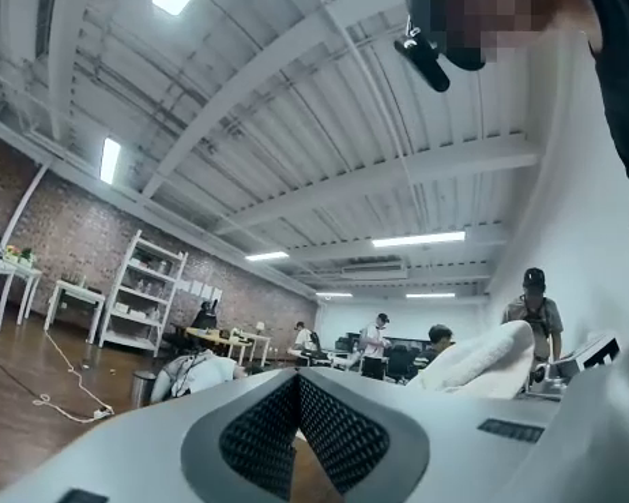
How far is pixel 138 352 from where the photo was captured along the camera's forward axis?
8.583 feet

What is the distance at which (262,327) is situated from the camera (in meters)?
5.275

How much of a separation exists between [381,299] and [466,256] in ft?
8.498

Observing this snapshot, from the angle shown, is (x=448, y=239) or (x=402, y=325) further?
(x=402, y=325)

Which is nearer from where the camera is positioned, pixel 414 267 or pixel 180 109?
pixel 180 109

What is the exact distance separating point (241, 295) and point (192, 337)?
2.252 metres

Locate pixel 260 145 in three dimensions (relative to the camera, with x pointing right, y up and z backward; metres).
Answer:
(-0.622, 1.271, -2.262)

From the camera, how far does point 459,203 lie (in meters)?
2.584

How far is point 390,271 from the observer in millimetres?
4491

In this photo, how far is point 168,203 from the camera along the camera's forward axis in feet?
12.274

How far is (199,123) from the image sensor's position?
164.0cm

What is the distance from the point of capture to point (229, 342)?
8.090ft

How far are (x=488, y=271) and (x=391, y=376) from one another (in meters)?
3.301

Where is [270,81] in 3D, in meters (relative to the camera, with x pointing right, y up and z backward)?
(-0.370, 1.538, -1.541)

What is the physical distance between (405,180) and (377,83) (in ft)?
3.297

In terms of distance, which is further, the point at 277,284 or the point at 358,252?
the point at 277,284

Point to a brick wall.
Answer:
[68, 246]

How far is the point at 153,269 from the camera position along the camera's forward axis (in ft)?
10.319
